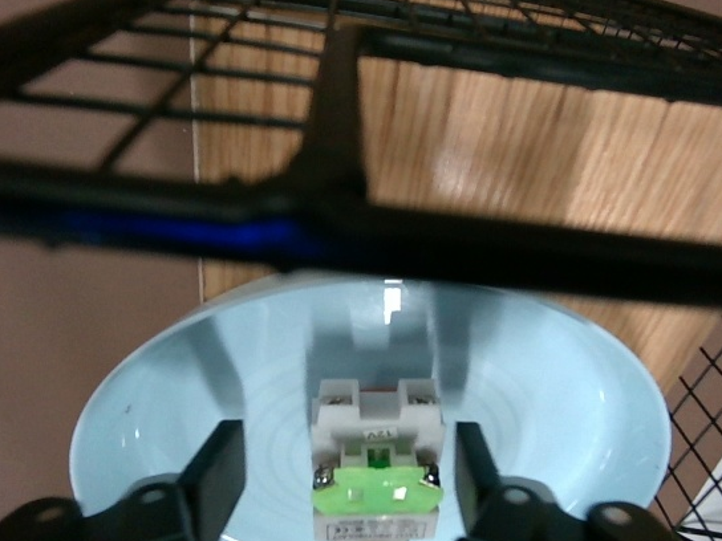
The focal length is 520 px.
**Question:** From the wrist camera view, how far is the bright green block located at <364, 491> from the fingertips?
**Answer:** The gap is 2.3 centimeters.

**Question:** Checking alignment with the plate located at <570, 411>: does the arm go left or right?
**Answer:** Confirmed: right.

